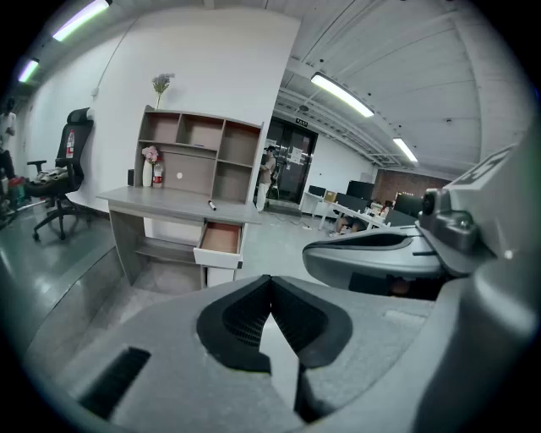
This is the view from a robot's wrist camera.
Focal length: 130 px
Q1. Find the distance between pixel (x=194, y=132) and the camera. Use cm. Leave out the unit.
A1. 76.5

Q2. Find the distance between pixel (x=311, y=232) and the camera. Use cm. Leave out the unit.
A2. 273.1

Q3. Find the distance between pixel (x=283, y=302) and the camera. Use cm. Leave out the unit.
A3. 8.5

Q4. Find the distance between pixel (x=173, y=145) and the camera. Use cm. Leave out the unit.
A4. 72.6

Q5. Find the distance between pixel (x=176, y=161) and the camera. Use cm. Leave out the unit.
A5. 79.5

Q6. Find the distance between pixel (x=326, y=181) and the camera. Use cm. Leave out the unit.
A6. 413.2

